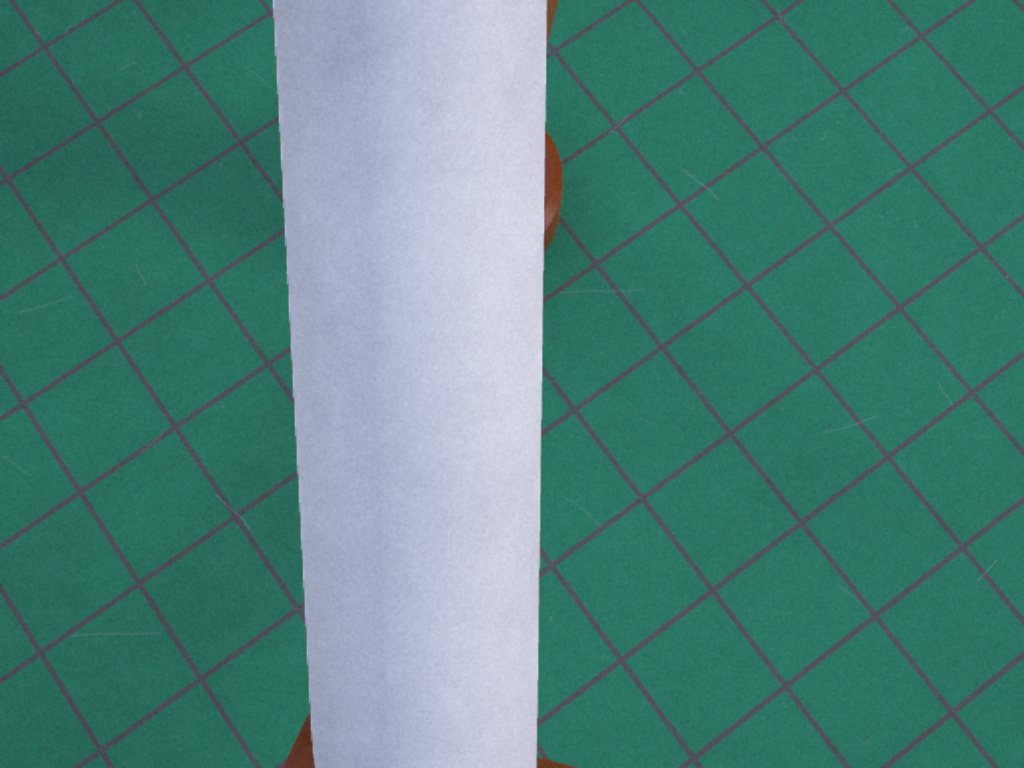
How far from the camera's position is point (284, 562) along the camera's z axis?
493mm

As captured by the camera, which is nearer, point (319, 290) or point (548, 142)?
point (319, 290)

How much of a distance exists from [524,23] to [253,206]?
35.8 cm

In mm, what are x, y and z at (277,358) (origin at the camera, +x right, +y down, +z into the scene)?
(-100, -11, 515)

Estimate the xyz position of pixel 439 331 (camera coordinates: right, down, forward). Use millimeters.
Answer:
(-12, -9, 199)

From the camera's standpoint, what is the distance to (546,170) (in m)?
0.50

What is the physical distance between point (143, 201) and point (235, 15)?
3.88 inches

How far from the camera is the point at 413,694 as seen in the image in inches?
8.66

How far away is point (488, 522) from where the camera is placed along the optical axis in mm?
214

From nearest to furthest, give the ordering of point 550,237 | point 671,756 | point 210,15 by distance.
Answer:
1. point 671,756
2. point 550,237
3. point 210,15

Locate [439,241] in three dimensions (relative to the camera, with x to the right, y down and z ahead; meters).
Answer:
(-0.012, -0.023, 0.195)

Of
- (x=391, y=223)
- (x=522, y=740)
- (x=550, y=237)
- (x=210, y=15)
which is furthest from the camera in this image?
(x=210, y=15)

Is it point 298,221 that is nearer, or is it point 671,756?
point 298,221

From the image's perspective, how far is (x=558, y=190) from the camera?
49.8cm

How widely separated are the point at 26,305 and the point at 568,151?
246mm

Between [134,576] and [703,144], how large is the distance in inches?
12.06

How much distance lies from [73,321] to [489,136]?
375mm

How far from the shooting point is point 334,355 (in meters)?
0.20

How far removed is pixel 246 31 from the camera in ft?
1.82

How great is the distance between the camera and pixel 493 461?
211 mm

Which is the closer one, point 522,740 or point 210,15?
point 522,740

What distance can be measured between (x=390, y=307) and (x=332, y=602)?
5.8 centimetres

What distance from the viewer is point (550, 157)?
0.50 metres
